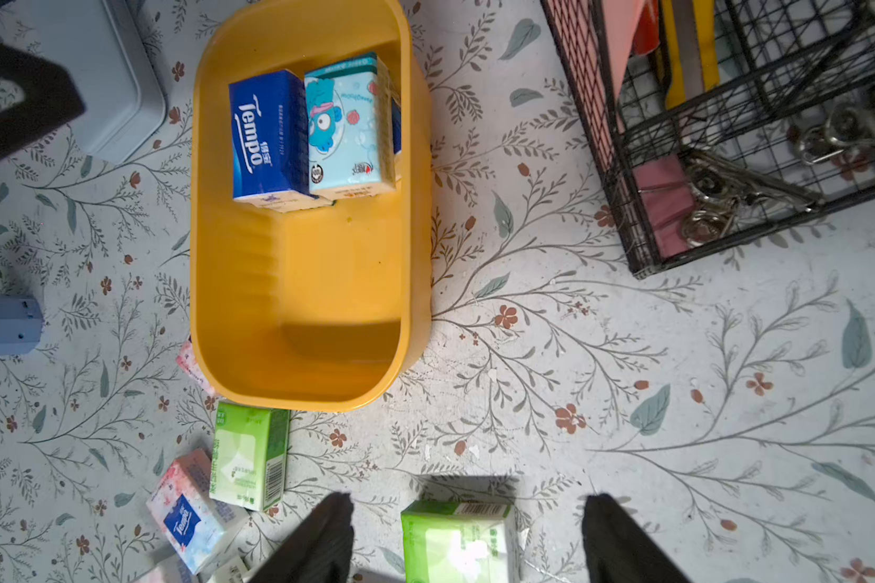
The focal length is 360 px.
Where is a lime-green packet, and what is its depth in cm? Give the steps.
Location: (457, 552)
Edges: (403, 551), (518, 555)
Apparent size = √((518 - 403)² + (555 - 551)²) = 115 px
Physical size ≈ 7.6 cm
Distance = focal length × physical size / apparent size = 360 × 7.6 / 115 = 23.8 cm
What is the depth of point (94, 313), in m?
0.371
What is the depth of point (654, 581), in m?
0.068
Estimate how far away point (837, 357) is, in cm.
20.1
